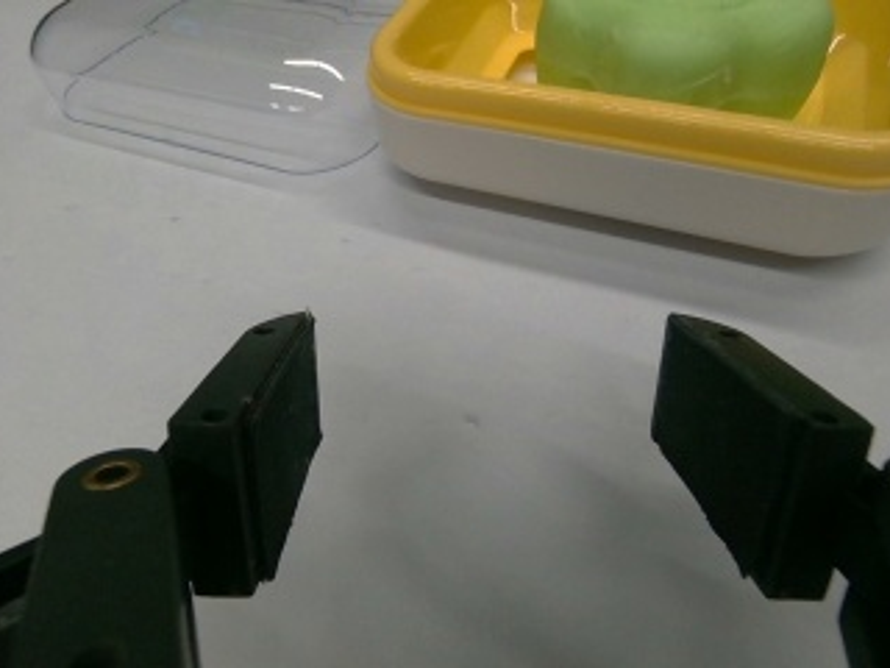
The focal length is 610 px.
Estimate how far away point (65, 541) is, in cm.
5.5
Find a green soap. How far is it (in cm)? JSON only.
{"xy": [721, 54], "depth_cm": 12.5}
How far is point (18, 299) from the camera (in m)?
0.160
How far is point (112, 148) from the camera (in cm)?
19.7
